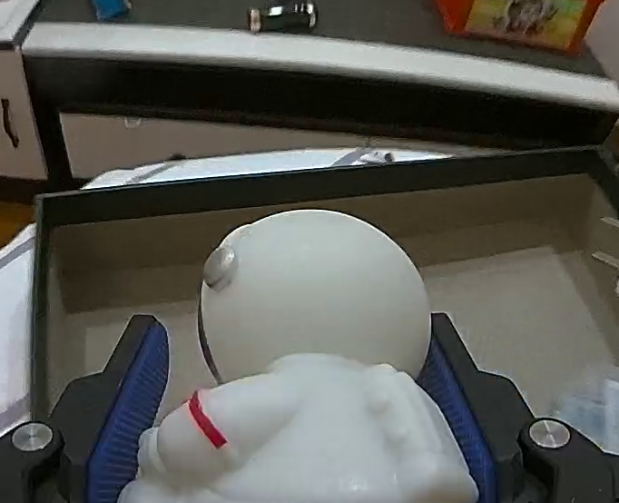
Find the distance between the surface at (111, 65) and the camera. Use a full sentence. The z-distance from the camera to the surface at (111, 65) is 86 cm.
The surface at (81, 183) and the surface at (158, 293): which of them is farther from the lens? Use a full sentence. Ranking the surface at (81, 183) and the surface at (158, 293) by depth, the farther comes out as the surface at (81, 183).
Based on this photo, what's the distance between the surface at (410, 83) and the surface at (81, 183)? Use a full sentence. The estimated distance from the surface at (81, 183) to the surface at (410, 83) is 69 cm.
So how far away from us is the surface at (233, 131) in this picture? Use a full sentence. Looking through the camera, the surface at (233, 131) is about 99 cm away.
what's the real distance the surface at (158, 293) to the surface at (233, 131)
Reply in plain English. Straight-line distance, the surface at (158, 293) to the surface at (233, 131): 79 cm.
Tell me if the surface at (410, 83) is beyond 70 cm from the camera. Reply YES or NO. YES
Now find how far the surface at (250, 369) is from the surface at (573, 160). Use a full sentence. Between the surface at (573, 160) and the surface at (250, 369), the distance is 25 cm.
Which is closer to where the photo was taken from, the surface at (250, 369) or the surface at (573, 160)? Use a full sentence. The surface at (250, 369) and the surface at (573, 160) differ in depth, and the closer of them is the surface at (250, 369).
